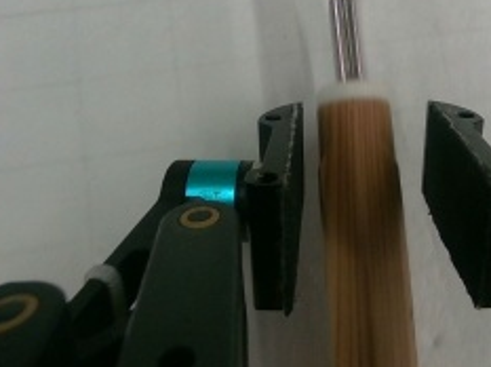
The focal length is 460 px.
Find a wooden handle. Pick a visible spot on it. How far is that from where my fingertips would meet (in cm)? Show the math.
Where the fingertips would meet: pixel (353, 150), depth: about 11.2 cm
Wooden handle: pixel (365, 252), depth: about 8.6 cm
Forward = object depth - fingertip depth = 8.6 - 11.2 = -2.6 cm
Right of the fingertips: about 0.0 cm
Down from the fingertips: about 1.7 cm
Straight-line distance = sqrt(forward^2 + right^2 + down^2) = sqrt((-2.6)^2 + 0.0^2 + 1.7^2) = 3.1 cm
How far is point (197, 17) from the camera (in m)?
0.12
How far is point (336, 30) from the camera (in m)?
0.12
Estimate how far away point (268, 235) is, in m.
0.07
